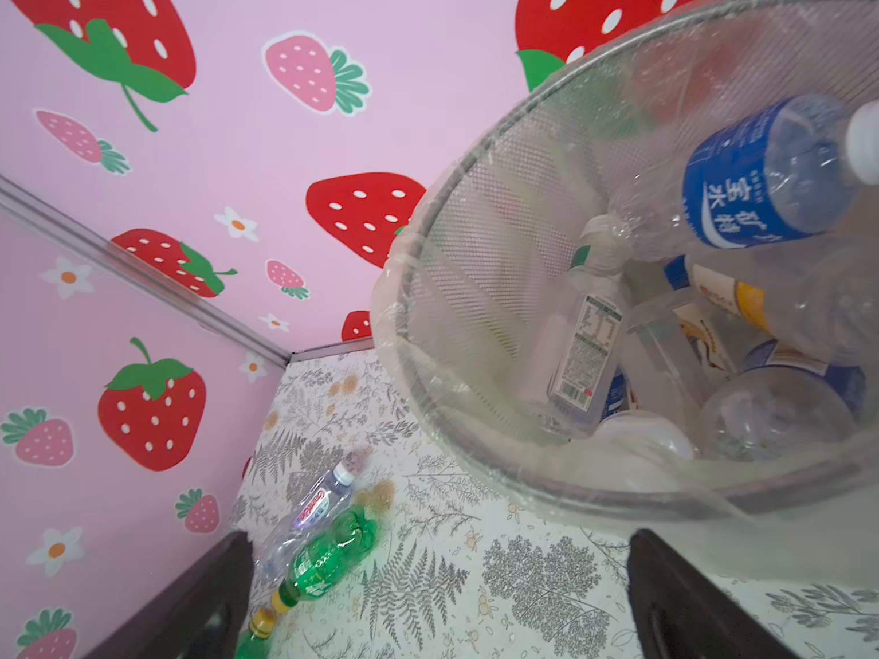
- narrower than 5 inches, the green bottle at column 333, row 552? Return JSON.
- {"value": true}
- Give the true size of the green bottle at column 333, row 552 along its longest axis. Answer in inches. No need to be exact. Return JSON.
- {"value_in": 7}
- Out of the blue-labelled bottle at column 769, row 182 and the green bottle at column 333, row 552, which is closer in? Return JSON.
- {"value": "blue-labelled bottle"}
